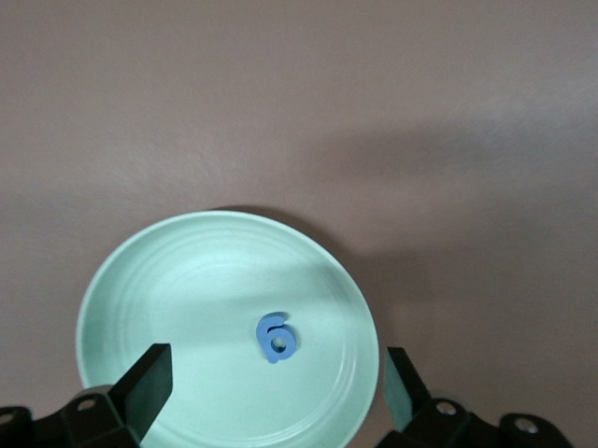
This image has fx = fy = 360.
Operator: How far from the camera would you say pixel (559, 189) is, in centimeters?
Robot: 23.5 cm or so.
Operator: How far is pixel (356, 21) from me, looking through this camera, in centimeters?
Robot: About 22.5 cm.
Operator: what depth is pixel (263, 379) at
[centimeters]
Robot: Around 26.0 cm.
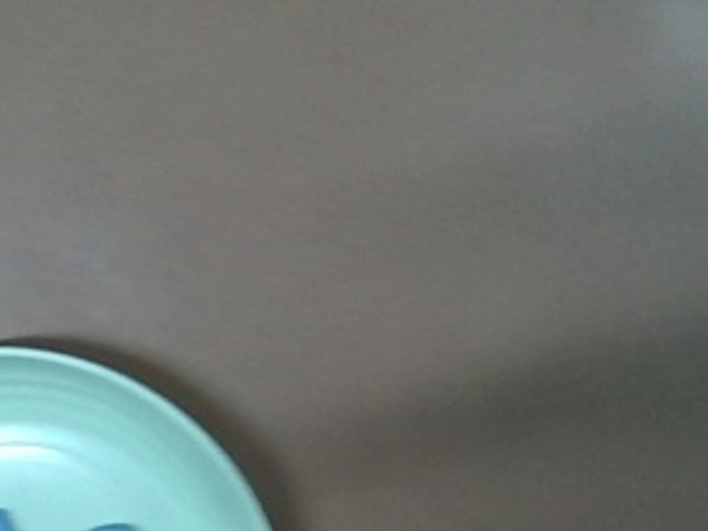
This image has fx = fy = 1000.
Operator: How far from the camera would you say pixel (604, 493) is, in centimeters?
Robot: 36.7 cm or so.
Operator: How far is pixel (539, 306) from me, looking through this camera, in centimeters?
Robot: About 36.5 cm.
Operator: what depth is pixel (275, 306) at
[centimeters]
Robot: Around 36.0 cm.
